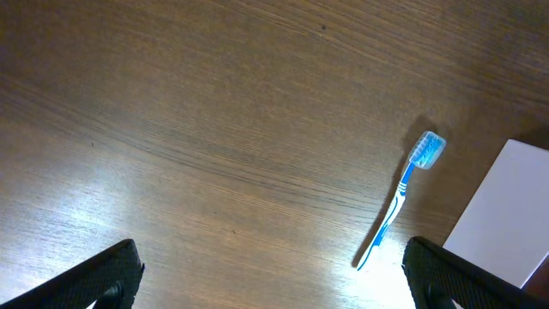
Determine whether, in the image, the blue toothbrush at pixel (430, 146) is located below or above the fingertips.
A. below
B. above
B.
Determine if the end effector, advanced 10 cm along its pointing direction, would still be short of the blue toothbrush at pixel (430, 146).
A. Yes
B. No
A.
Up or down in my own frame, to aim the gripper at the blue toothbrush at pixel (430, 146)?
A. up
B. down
B.
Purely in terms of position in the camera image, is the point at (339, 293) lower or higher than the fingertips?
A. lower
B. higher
A.
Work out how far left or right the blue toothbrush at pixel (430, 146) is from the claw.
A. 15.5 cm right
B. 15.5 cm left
A.
